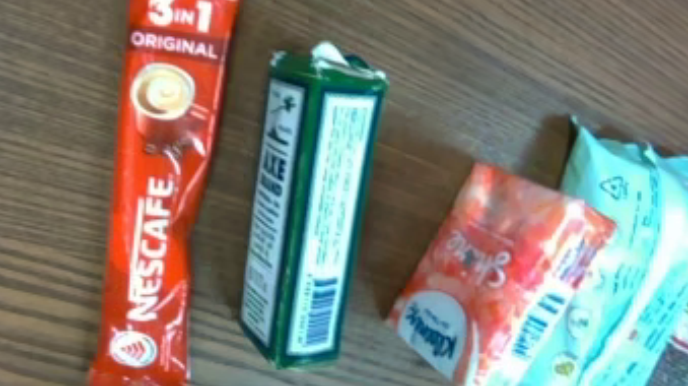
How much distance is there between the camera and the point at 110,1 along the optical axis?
0.600 feet

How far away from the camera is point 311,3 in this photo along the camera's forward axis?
0.213 metres

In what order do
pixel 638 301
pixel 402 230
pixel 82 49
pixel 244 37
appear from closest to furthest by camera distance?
pixel 82 49, pixel 244 37, pixel 402 230, pixel 638 301

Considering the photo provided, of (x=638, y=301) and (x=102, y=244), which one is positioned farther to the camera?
(x=638, y=301)

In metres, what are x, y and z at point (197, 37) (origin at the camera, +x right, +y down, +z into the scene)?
(-0.042, -0.045, 0.187)

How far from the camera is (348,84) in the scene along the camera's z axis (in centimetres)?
18.9

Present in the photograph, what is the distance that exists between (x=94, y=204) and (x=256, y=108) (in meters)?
0.060

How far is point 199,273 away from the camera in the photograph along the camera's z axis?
22.2 cm

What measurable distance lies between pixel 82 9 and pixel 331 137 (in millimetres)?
80

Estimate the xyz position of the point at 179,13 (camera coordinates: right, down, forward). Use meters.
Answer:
(-0.047, -0.051, 0.183)

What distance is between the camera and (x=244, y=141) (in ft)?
0.707

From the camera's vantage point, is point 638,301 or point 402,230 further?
point 638,301

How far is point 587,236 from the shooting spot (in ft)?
0.734

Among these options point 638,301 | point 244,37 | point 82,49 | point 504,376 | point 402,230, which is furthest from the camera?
point 638,301

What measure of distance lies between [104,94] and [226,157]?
4.4 cm

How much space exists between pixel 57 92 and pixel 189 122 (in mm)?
39

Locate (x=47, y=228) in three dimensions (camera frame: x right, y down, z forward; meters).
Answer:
(-0.092, 0.011, 0.192)

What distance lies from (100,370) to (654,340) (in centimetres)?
22.1

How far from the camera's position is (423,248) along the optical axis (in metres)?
0.265

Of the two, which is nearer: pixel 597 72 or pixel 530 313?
pixel 530 313

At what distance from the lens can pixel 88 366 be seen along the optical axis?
8.35 inches

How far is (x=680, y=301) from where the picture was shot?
0.287 meters
